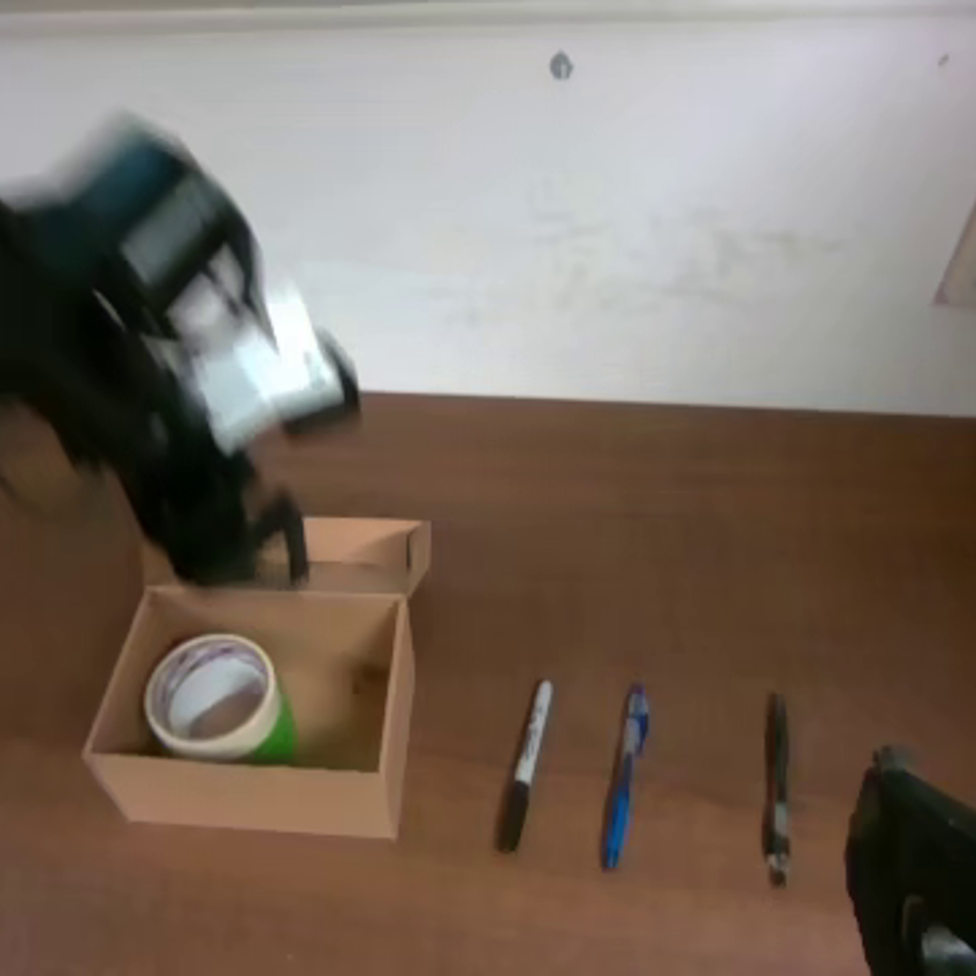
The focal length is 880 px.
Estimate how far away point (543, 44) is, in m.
0.665
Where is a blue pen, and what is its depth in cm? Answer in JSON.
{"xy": [635, 722], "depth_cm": 64.7}
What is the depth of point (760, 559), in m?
0.754
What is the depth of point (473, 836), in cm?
60.0
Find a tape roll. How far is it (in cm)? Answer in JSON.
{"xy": [220, 719], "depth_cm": 64.2}
